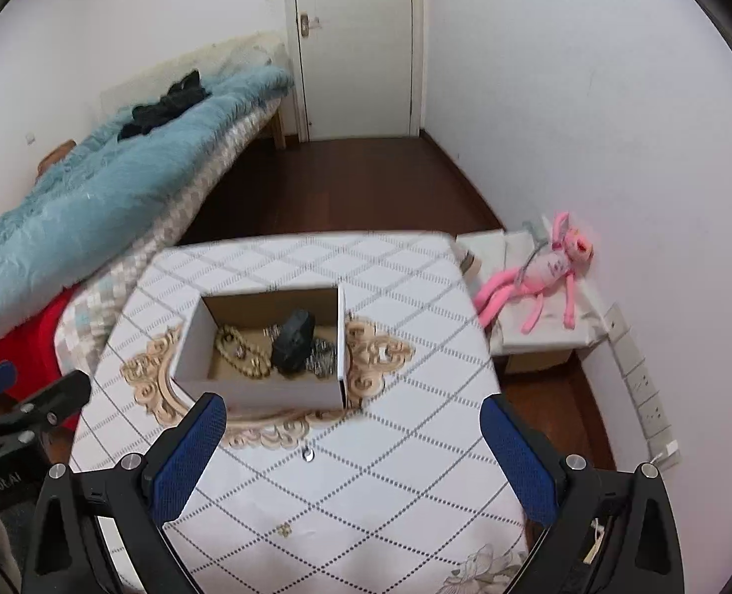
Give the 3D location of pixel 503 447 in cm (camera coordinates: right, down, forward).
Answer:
(4.6, 4.9, 8.6)

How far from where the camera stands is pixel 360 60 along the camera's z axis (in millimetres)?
1702

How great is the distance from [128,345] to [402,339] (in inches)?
16.26

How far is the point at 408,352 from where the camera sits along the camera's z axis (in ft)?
1.210

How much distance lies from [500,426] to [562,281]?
82.6 cm

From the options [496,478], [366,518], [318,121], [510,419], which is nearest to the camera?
[510,419]

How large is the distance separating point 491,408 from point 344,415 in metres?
0.242

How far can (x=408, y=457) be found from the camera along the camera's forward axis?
0.924ft

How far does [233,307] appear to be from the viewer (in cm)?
35.7

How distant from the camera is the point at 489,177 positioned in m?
1.262

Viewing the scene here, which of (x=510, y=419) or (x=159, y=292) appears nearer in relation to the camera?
(x=510, y=419)

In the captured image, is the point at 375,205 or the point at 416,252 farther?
the point at 375,205

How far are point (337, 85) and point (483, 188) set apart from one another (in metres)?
1.351

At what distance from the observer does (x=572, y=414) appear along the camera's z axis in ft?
2.336

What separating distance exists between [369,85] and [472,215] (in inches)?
52.09

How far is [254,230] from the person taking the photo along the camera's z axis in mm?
1325

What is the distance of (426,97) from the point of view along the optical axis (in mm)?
1876

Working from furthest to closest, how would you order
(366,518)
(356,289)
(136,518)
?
(356,289) > (366,518) > (136,518)

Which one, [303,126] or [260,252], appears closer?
[260,252]

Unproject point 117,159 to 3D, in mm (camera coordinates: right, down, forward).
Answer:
(-625, -361, 528)

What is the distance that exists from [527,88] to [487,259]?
67.0cm

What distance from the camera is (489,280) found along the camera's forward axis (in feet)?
2.568

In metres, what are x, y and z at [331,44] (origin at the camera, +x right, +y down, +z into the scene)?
(-0.209, -1.762, 1.590)
